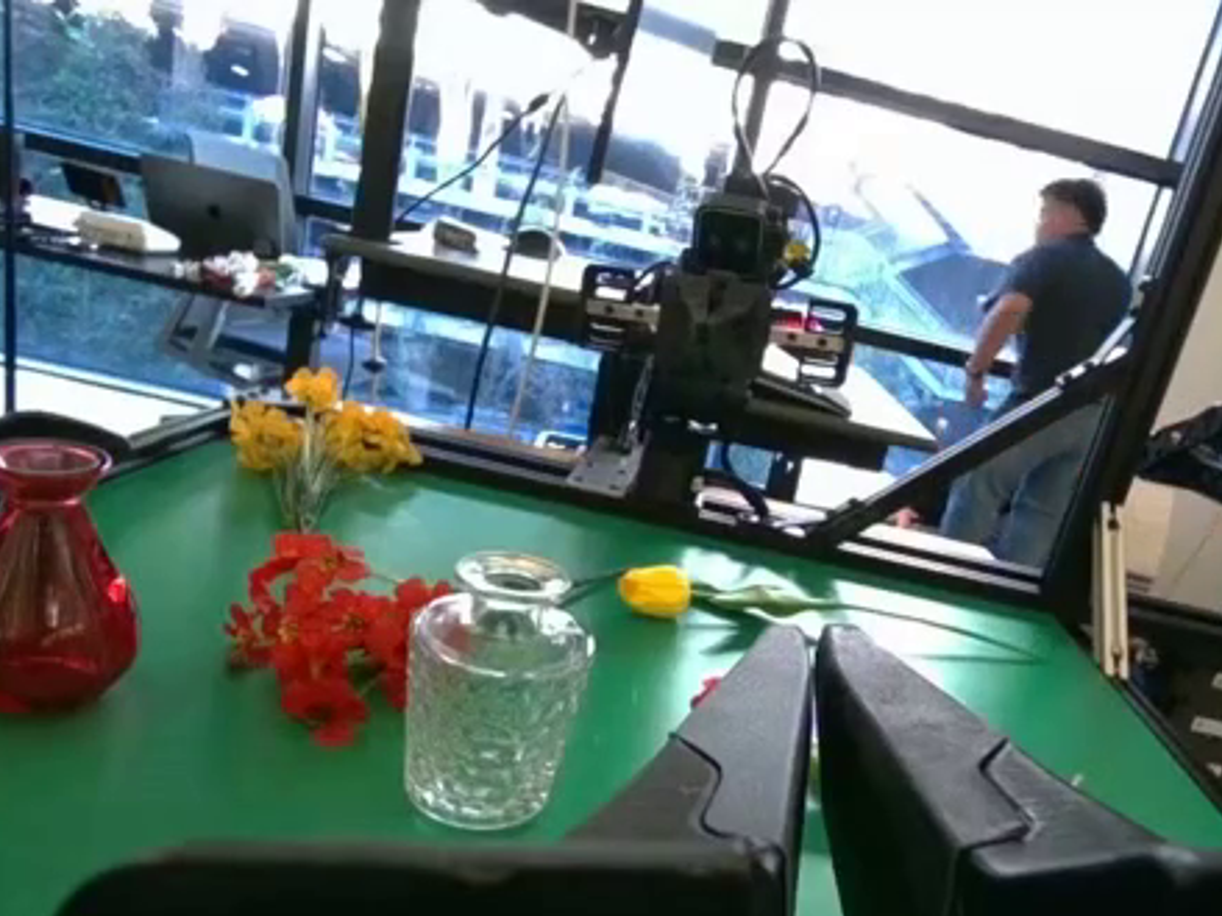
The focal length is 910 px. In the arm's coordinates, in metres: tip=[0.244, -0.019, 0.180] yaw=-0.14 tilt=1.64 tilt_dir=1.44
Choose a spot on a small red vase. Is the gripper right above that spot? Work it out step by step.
Small red vase: at (37, 625)
Where the gripper would land: below the image
Gap right in the image ≈ -0.256 m
Gap up in the image ≈ 0.230 m
Image right, in the arm's axes = (cos(yaw), sin(yaw)) = (cos(-0.14), sin(-0.14)) = (0.990, -0.140)
Image up, in the arm's axes = (-sin(yaw), cos(yaw)) = (0.140, 0.990)
Move = gap right × image right + gap up × image up = -0.256 × (0.990, -0.140) + 0.230 × (0.140, 0.990) = (-0.221, 0.264) m
Goal = tip + move = (0.244, -0.019) + (-0.221, 0.264) = (0.023, 0.245) m
Length of the move = √((-0.221)² + 0.264²) = 0.344 m
Lined up (within 0.02 m)? 0.344 ≥ 0.02, so no
